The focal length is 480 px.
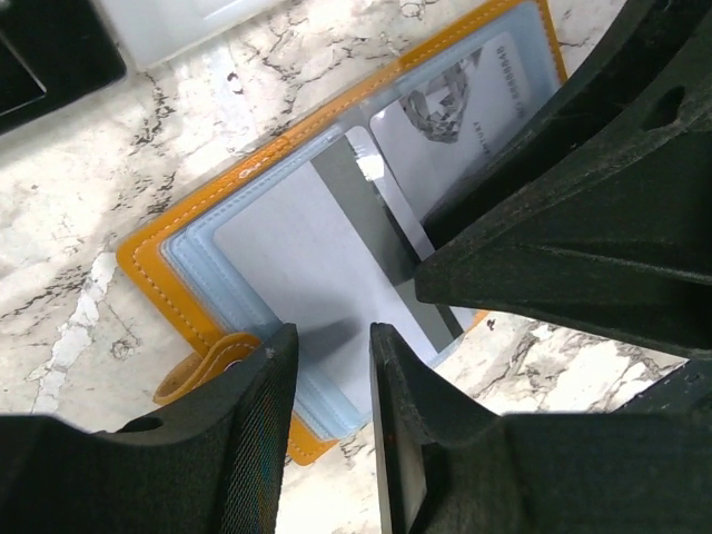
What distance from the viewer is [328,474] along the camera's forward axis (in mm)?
187

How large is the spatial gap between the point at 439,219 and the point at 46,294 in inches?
4.62

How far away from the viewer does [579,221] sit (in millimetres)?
120

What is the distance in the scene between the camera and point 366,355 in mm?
166

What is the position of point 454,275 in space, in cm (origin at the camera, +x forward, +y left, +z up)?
(13.9, -2.8, -0.2)

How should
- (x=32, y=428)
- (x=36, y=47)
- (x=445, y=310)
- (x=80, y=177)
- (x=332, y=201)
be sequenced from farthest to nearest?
(x=445, y=310) → (x=332, y=201) → (x=80, y=177) → (x=36, y=47) → (x=32, y=428)

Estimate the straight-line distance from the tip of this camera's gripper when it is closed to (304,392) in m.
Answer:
0.027

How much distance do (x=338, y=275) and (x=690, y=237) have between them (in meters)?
0.095

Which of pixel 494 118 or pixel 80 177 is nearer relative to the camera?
pixel 80 177

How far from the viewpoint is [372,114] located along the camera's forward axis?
0.148 meters

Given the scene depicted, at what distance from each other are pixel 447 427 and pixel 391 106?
10.8cm

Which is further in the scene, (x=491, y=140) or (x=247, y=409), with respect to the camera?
(x=491, y=140)

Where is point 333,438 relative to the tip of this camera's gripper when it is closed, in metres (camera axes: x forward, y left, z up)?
(0.023, 0.001, -0.041)

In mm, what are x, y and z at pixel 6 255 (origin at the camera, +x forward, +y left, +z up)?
(122, 89, 3)

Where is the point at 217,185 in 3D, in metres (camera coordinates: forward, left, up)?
(0.136, 0.039, 0.023)

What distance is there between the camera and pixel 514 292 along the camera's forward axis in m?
0.137

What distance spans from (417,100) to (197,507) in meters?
0.131

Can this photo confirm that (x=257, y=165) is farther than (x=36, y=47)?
Yes

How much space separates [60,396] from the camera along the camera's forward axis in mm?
137

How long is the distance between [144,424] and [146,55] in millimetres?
70

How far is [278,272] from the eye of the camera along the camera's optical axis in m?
0.145

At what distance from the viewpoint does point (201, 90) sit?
5.17 inches

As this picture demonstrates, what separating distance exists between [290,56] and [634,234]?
0.104m

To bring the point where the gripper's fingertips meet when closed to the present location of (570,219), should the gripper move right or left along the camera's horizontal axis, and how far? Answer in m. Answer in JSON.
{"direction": "right", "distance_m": 0.060}

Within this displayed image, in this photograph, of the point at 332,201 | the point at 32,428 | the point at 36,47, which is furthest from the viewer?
the point at 332,201

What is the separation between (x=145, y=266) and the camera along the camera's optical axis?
0.132m

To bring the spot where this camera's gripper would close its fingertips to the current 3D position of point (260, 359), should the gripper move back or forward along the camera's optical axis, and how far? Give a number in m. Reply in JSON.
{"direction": "back", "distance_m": 0.041}
